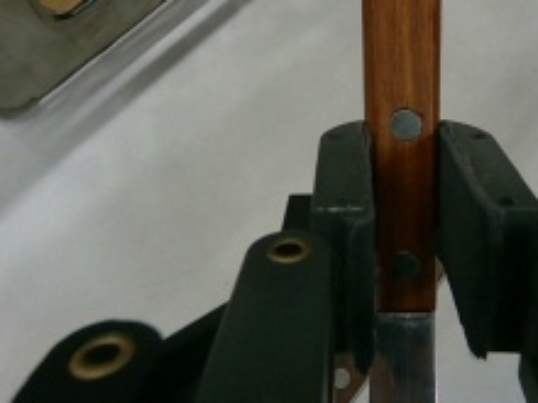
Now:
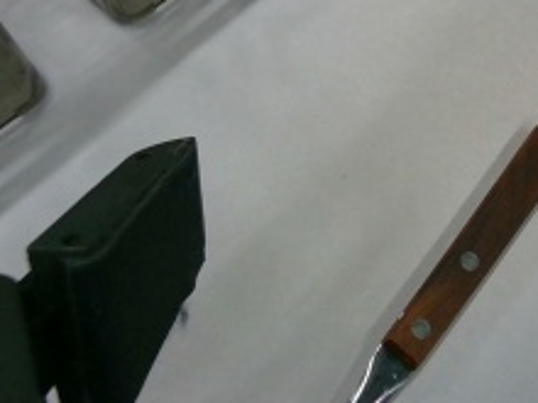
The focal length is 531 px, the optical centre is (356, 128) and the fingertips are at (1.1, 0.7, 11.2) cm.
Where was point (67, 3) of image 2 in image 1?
out of view
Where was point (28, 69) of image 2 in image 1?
out of view
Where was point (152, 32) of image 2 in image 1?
[35, 128]
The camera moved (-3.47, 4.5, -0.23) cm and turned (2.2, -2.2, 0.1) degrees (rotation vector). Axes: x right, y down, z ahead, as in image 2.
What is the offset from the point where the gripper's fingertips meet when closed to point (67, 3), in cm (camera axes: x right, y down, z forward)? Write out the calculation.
In image 1: out of view, so can't triangulate
Depth ≈ 20.7 cm
Right of the camera = (x − centre x) × depth ÷ focal length = (67 − 356) × 20.7 ÷ 531 = -11.3 cm
Down from the camera = (y − centre y) × depth ÷ focal length = (3 − 128) × 20.7 ÷ 531 = -4.9 cm
From the fingertips = (right, down, depth) − fingertips = (-11.3, -4.9, 20.7) − (1.1, 0.7, 11.2) = (-12.4, -5.6, 9.5) cm
Would the fingertips close on that exact spot? no
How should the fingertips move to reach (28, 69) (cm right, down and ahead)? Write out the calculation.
In image 1: out of view, so can't triangulate
Depth ≈ 17.7 cm
Right of the camera ≈ -11.1 cm
Down from the camera ≈ -2.0 cm
From the fingertips = (right, down, depth) − fingertips = (-11.1, -2.0, 17.7) − (1.1, 0.7, 11.2) = (-12.2, -2.7, 6.5) cm
Would the fingertips close on that exact spot? no
